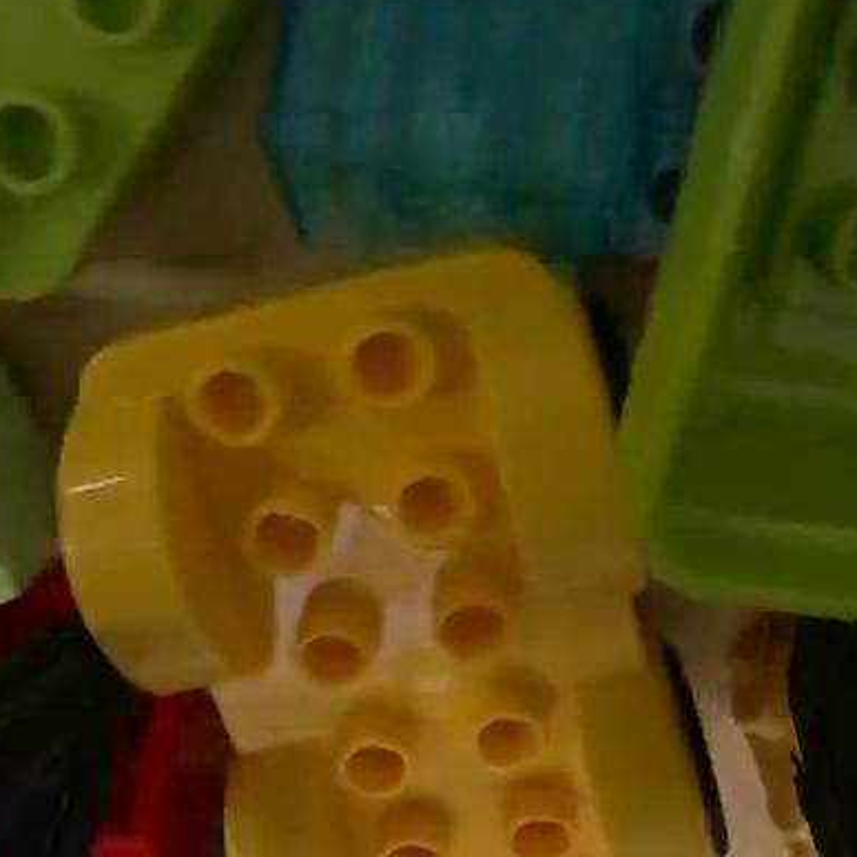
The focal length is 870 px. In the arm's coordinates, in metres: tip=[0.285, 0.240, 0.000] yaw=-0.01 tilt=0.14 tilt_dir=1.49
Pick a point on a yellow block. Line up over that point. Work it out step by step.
Yellow block: pixel (384, 523)
Spot straight below the gripper: (459, 647)
Gap right in the image ≈ -0.007 m
Gap up in the image ≈ 0.020 m
Image right, in the arm's axes = (cos(yaw), sin(yaw)) = (cos(-0.01), sin(-0.01)) = (1.000, -0.010)
Image up, in the arm's axes = (-sin(yaw), cos(yaw)) = (0.010, 1.000)
Move = gap right × image right + gap up × image up = -0.007 × (1.000, -0.010) + 0.020 × (0.010, 1.000) = (-0.007, 0.020) m
Goal = tip + move = (0.285, 0.240) + (-0.007, 0.020) = (0.278, 0.260) m
Distance to move = √((-0.007)² + 0.020²) = 0.021 m
Lined up before the move (within 0.02 m)? 0.021 ≥ 0.02, so no
